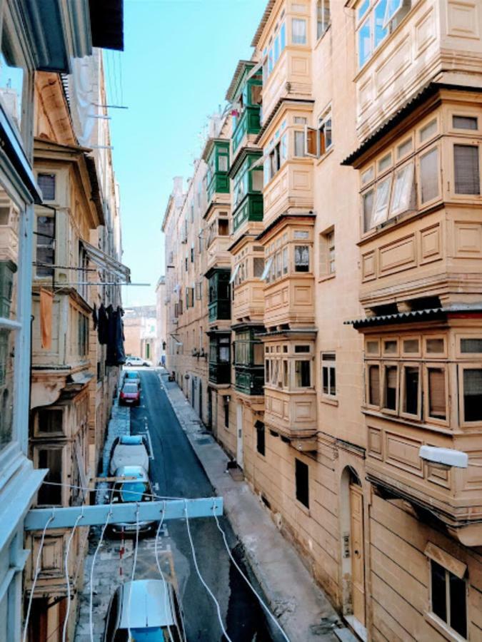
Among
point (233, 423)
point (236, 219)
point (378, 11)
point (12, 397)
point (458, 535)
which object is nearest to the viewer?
point (12, 397)

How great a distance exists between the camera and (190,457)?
2580 cm

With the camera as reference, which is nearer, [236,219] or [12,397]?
[12,397]

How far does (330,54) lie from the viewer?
12.9 meters

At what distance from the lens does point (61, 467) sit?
992 centimetres

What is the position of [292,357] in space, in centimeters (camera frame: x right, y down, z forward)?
(145, 102, 1394)

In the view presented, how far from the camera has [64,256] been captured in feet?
31.4

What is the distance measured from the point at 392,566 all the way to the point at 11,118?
9697mm

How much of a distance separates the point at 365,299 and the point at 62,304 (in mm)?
5748

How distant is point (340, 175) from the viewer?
1231 cm

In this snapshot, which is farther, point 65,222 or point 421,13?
point 65,222

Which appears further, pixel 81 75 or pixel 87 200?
pixel 81 75

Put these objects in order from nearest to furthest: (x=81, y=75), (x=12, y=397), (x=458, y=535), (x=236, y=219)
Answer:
(x=12, y=397)
(x=458, y=535)
(x=81, y=75)
(x=236, y=219)

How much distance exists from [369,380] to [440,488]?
2737 mm

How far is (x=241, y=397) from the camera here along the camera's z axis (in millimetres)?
19859

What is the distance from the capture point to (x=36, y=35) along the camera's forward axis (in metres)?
4.08

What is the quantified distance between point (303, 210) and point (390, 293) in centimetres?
633

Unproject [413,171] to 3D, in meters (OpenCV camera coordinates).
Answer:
(2.75, -2.38, 7.87)

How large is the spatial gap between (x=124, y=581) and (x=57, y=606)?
292cm

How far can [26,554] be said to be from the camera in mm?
4105

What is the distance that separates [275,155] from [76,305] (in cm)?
802

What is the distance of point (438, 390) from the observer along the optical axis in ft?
24.0

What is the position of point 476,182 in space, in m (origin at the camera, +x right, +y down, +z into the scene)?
(3.44, -2.03, 7.21)
